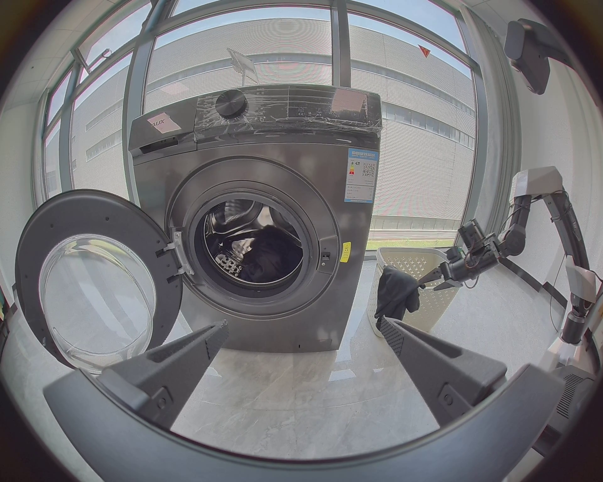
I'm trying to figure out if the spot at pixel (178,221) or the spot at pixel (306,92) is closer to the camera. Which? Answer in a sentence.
Pretty sure it's the spot at pixel (306,92).

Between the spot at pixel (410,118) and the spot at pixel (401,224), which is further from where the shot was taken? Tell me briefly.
Farther: the spot at pixel (401,224)

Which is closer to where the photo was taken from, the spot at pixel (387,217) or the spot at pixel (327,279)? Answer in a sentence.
The spot at pixel (327,279) is the nearer one.

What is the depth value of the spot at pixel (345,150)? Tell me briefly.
Looks like 28.6 centimeters.

